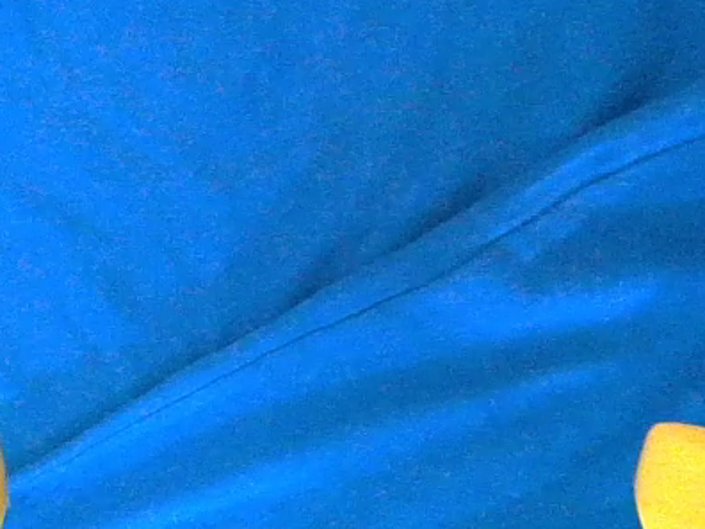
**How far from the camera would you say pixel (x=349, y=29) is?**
Roughly 0.20 m.

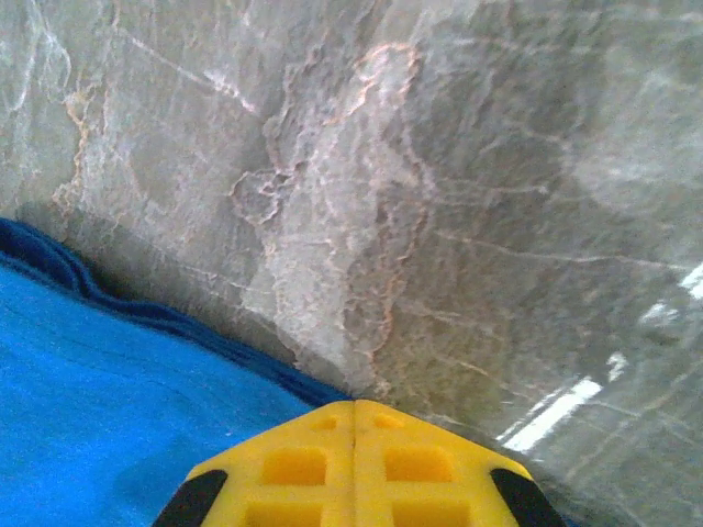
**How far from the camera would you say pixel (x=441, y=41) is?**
Roughly 0.07 m.

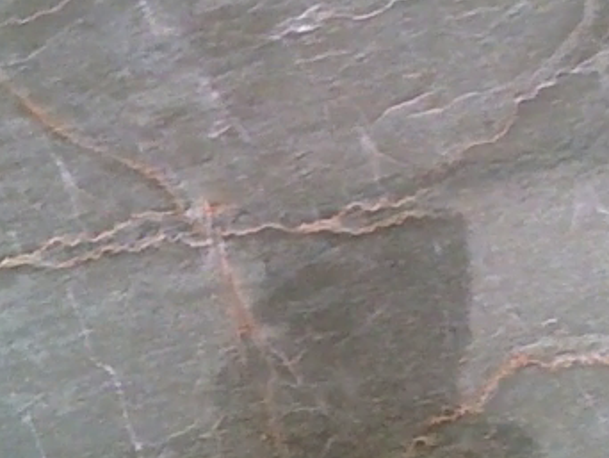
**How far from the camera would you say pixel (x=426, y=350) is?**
Roughly 0.09 m.

